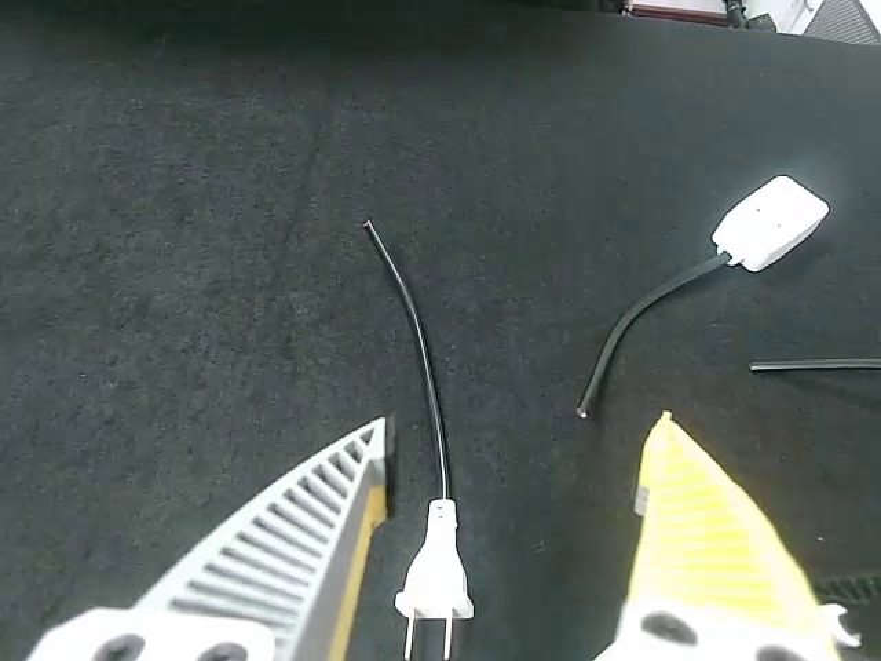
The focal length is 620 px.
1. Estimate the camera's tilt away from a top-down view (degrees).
30
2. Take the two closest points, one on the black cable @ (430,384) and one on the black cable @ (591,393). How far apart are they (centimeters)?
5
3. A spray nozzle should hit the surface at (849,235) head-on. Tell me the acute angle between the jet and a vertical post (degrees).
0
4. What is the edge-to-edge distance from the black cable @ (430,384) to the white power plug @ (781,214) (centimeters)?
14
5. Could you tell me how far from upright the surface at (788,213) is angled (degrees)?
74
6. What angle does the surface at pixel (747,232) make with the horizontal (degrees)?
46
